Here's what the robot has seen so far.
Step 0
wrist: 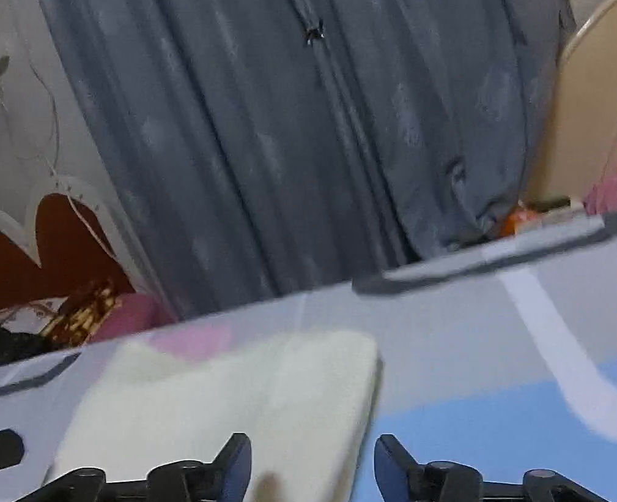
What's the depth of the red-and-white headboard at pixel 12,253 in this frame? 142.2 cm
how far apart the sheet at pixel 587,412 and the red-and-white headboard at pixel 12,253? 174.2 cm
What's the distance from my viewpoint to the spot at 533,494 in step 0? 7.1 cm
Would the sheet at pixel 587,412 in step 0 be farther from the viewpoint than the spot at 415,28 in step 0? no
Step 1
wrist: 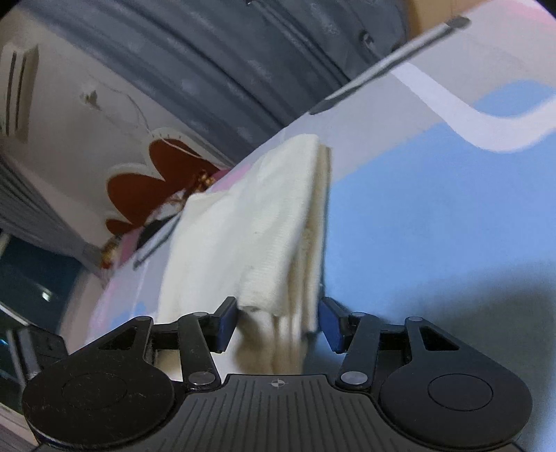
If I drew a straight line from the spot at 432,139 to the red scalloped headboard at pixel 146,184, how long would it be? 173.8 cm
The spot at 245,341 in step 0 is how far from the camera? 35.0 cm
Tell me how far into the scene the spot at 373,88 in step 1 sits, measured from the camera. 24.6 cm
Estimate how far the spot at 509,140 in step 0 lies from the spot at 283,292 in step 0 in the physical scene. 74.6 cm
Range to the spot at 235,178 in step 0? 120.6 cm
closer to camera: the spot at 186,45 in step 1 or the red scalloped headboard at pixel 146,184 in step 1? the spot at 186,45 in step 1
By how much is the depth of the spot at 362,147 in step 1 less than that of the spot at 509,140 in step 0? 78.3 cm
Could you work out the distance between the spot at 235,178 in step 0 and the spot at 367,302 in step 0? 93.0 cm
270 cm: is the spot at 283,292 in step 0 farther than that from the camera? no
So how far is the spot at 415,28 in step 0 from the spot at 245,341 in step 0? 89.9 cm
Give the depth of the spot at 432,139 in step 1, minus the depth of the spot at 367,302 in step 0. -18.2 cm
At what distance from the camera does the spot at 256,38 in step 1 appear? 84.2 cm
